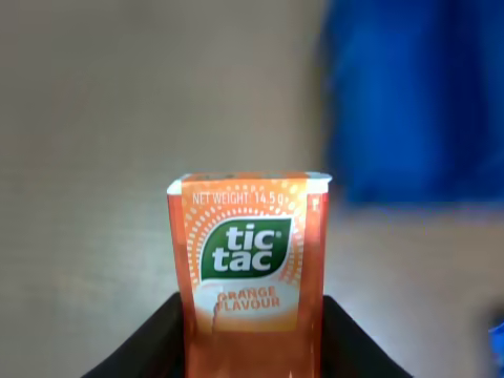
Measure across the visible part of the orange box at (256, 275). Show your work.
Real size: about 3.5 cm
Edge pixels: (176, 275), (322, 275)
Apparent size = 322 - 176 = 146 px
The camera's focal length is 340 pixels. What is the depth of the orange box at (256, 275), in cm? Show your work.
Depth = focal length * real size / apparent size = 340 * 3.5 / 146 = 8.2 cm
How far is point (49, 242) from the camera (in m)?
0.258
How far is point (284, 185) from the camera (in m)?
0.075
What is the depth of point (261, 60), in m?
0.280
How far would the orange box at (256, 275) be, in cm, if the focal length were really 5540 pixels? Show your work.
Depth = focal length * real size / apparent size = 5540 * 3.5 / 146 = 132.8 cm
